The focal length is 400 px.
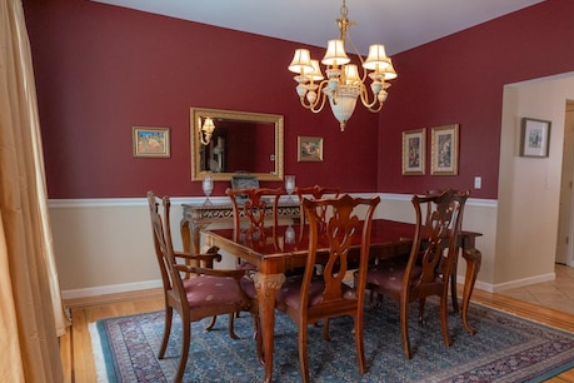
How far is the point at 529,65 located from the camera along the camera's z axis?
11.7 feet

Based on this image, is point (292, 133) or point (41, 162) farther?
point (292, 133)

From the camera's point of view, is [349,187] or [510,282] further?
[349,187]

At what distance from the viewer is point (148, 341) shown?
9.18 feet

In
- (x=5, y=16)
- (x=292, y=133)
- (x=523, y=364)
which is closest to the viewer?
(x=5, y=16)

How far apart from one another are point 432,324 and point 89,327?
2.62 metres

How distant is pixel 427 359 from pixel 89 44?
3831mm

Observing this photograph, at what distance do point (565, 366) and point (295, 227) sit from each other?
2102 millimetres

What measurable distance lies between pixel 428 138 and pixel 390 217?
1.14 meters

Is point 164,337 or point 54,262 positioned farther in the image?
point 54,262

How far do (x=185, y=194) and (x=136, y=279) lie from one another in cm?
97

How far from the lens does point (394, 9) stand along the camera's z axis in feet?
12.2

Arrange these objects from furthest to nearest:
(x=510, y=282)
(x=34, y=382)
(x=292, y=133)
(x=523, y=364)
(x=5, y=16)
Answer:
(x=292, y=133) → (x=510, y=282) → (x=523, y=364) → (x=5, y=16) → (x=34, y=382)

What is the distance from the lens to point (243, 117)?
14.7 ft

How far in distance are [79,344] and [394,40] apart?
4220 millimetres

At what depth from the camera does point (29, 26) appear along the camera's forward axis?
3.65 meters

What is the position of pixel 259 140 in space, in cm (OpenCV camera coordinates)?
(-30, -56, 460)

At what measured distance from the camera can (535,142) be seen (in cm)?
409

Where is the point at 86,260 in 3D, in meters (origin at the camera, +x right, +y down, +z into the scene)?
(-1.85, 0.65, 3.87)

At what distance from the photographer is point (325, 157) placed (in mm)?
5028

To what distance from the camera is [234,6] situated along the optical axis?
3830 millimetres

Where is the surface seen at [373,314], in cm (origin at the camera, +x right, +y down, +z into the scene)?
(72, 103, 325)

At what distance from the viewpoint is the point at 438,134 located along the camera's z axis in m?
4.47
